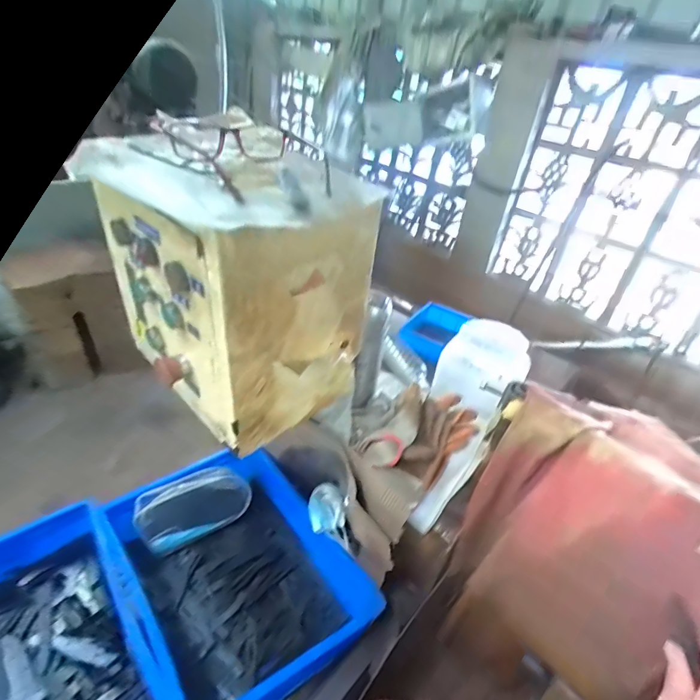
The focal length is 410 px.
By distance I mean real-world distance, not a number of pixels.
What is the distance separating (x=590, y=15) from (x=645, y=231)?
3.619ft

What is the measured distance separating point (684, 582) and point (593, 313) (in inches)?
89.58

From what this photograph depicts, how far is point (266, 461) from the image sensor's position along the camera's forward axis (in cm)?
84.4

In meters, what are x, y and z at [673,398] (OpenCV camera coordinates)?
(1.644, 0.245, 2.060)

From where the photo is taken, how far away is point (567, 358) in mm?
2296

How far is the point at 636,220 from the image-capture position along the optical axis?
2096 millimetres

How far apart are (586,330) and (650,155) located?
938 millimetres

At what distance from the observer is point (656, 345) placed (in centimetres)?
202.5

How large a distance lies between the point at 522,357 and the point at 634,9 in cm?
216.5

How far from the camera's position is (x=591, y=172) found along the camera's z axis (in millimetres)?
2188

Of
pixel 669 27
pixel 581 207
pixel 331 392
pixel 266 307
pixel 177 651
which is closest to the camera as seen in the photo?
pixel 266 307

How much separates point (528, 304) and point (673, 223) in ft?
2.705

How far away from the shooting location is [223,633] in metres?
0.665

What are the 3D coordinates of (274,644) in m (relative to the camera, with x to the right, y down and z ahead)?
(-0.124, 0.480, 0.661)

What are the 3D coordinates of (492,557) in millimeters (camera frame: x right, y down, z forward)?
(182, 265, 519)

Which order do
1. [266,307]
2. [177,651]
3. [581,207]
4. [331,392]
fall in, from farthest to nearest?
[581,207], [177,651], [331,392], [266,307]

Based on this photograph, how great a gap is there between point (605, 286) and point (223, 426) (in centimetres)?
244.1

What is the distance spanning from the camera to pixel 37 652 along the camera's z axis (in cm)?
58.2

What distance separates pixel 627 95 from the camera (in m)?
1.983

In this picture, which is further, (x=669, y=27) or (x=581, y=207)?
(x=581, y=207)

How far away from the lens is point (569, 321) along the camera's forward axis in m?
2.468

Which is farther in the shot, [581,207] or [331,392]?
[581,207]

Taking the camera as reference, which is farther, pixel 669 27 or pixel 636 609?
pixel 669 27
